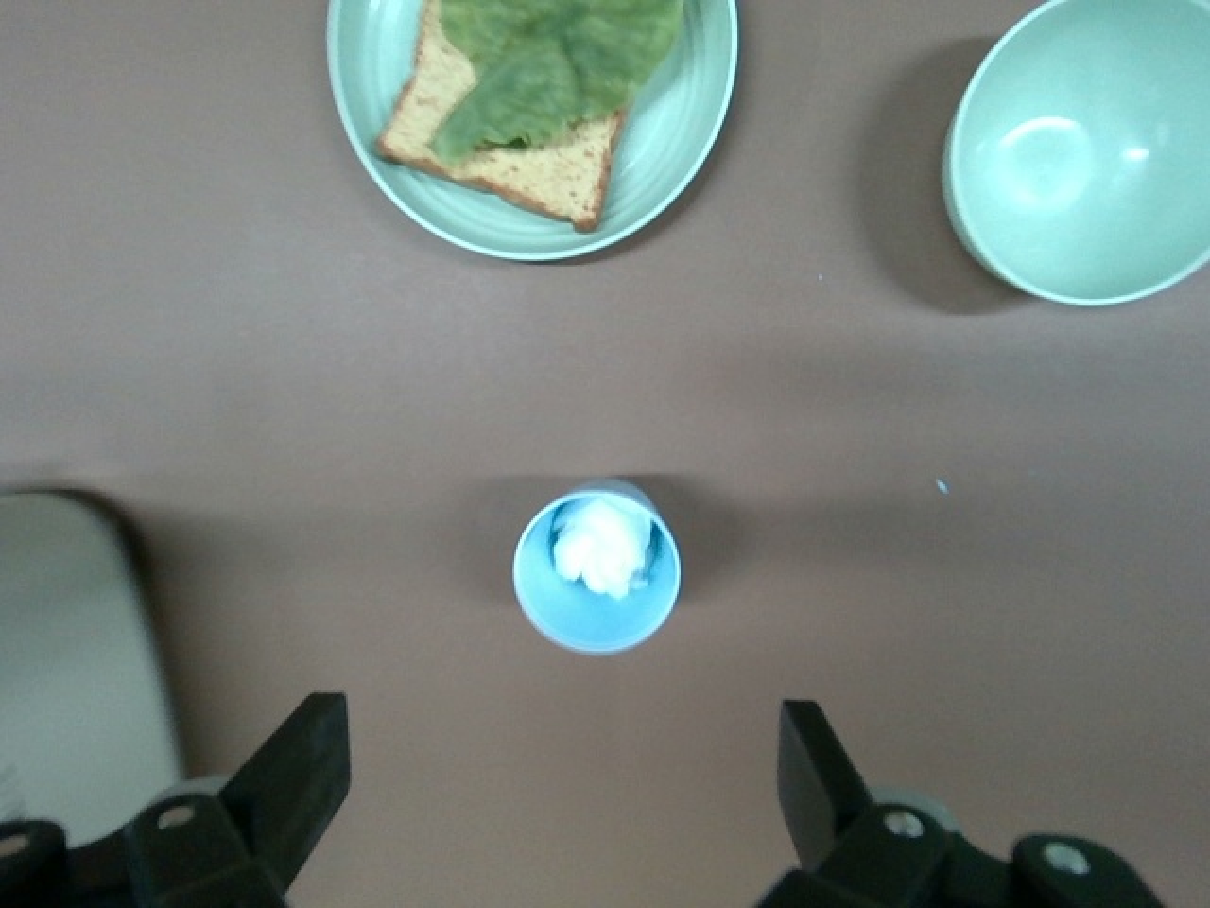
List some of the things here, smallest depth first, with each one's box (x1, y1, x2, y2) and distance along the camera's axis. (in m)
1. green lettuce leaf: [433, 0, 683, 163]; 0.339 m
2. light green bowl: [943, 0, 1210, 305]; 0.360 m
3. bread slice: [376, 0, 626, 233]; 0.361 m
4. light green plate: [327, 0, 739, 261]; 0.370 m
5. light blue cup: [512, 480, 681, 655]; 0.372 m
6. white plastic object: [0, 492, 183, 846]; 0.377 m
7. white cotton ball: [552, 499, 652, 600]; 0.382 m

